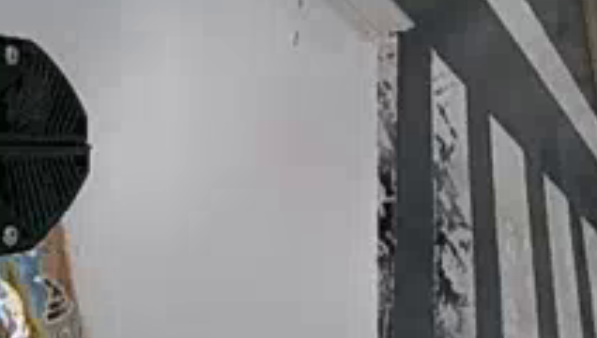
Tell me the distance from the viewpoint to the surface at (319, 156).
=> 51.4cm
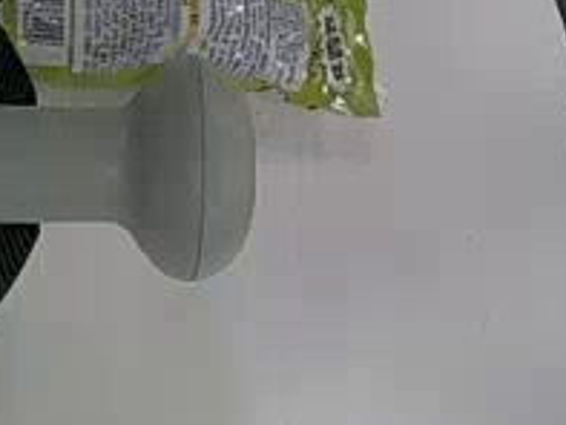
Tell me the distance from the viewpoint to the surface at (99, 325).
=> 28.0cm
